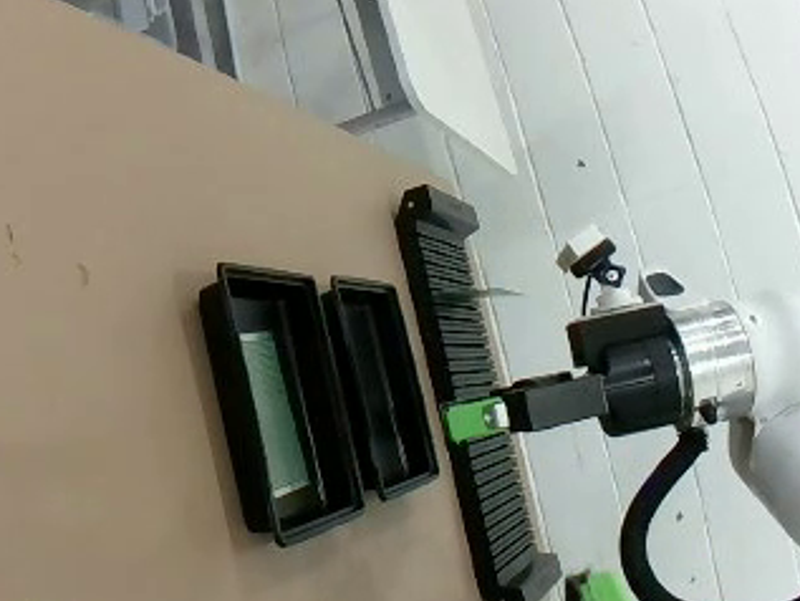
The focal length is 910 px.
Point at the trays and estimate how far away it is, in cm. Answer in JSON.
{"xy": [299, 407], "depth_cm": 68.0}
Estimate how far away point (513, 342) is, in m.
2.15
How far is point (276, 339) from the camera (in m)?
0.68
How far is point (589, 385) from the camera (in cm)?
59.1
